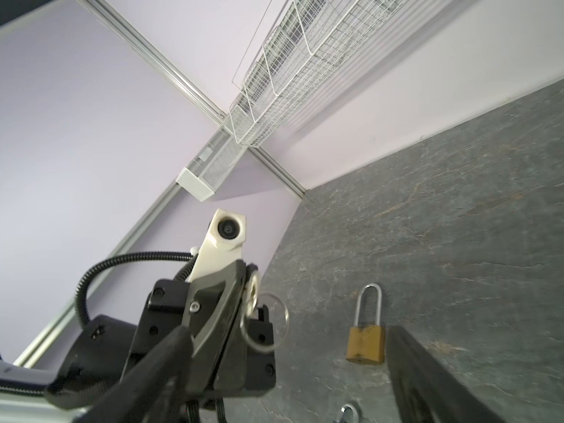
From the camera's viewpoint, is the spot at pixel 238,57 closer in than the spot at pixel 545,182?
Nope
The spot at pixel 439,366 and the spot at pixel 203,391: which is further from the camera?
The spot at pixel 203,391
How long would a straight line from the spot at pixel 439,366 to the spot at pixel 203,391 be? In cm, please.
~13.5 centimetres
